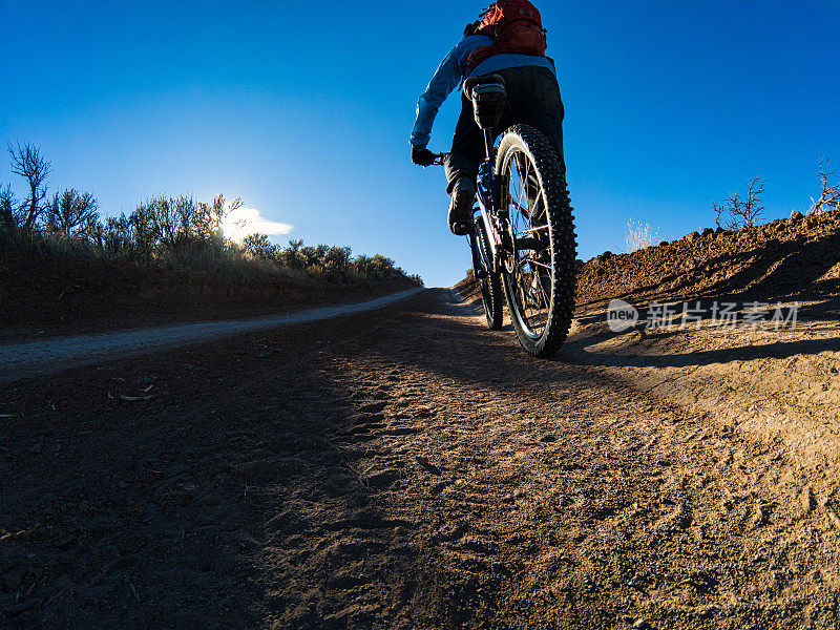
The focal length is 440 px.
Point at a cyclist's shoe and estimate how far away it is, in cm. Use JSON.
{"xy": [461, 206], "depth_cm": 168.3}
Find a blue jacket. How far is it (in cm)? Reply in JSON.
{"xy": [457, 76], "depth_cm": 158.6}
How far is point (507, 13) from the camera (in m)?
1.42
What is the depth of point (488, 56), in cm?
146.7
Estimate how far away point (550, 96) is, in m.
1.46
